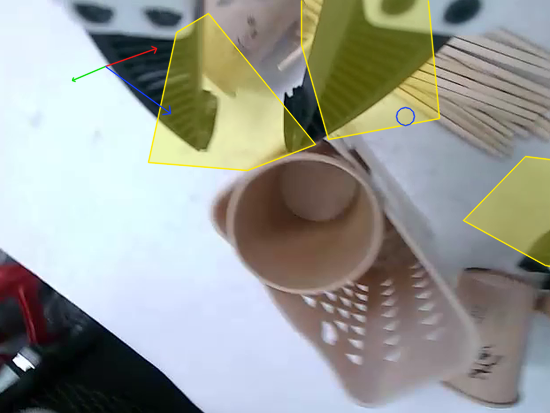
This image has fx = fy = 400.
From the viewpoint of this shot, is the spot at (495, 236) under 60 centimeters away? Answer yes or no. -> Yes.
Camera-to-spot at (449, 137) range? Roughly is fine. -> 33 centimeters.
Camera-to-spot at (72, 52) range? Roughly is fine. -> 39 centimeters.
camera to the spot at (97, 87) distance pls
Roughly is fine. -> 39 centimeters.
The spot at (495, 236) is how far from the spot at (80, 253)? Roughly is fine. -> 41 centimeters.
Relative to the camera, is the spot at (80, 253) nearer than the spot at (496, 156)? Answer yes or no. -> No.
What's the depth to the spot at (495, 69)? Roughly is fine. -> 31 centimeters.
